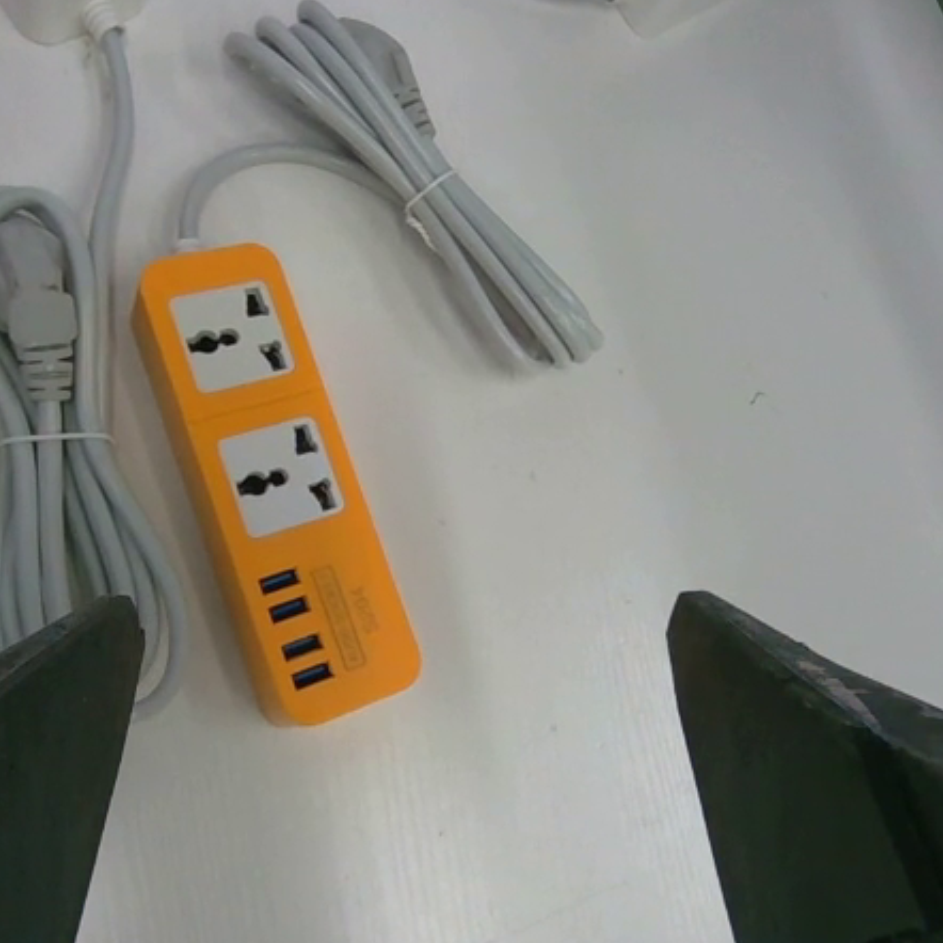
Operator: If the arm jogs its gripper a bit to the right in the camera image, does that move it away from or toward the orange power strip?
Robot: away from
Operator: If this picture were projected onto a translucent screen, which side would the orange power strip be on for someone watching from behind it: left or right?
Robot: right
